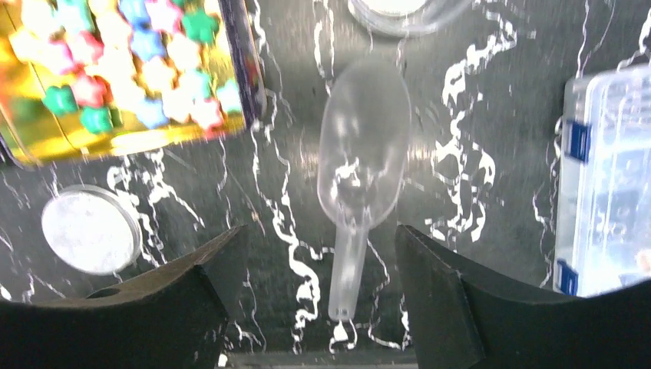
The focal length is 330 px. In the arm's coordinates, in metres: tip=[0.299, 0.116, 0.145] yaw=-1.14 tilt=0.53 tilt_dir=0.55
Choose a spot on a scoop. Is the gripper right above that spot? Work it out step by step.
Scoop: at (367, 114)
Where the gripper would land: (333, 157)
Gap right in the picture: about 0.027 m
Gap up in the picture: about 0.034 m
Picture right, in the arm's axes = (cos(yaw), sin(yaw)) = (cos(-1.14), sin(-1.14)) = (0.418, -0.909)
Picture up, in the arm's axes = (-sin(yaw), cos(yaw)) = (0.909, 0.418)
Move = gap right * picture right + gap up * picture up = 0.027 * (0.418, -0.909) + 0.034 * (0.909, 0.418) = (0.042, -0.010) m
Goal = tip + move = (0.299, 0.116) + (0.042, -0.010) = (0.341, 0.106) m
Length of the move = sqrt(0.042^2 + (-0.010)^2) = 0.043 m
Lined up (within 0.02 m)? 0.043 >= 0.02, so no
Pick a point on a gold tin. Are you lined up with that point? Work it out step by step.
Gold tin: at (44, 138)
Where the gripper would land: (333, 157)
Gap right in the picture: about -0.214 m
Gap up in the picture: about 0.021 m
Picture right, in the arm's axes = (cos(yaw), sin(yaw)) = (cos(-1.14), sin(-1.14)) = (0.418, -0.909)
Picture up, in the arm's axes = (-sin(yaw), cos(yaw)) = (0.909, 0.418)
Move = gap right * picture right + gap up * picture up = -0.214 * (0.418, -0.909) + 0.021 * (0.909, 0.418) = (-0.070, 0.203) m
Goal = tip + move = (0.299, 0.116) + (-0.070, 0.203) = (0.229, 0.319) m
Length of the move = sqrt((-0.070)^2 + 0.203^2) = 0.215 m
Lined up (within 0.02 m)? 0.215 >= 0.02, so no
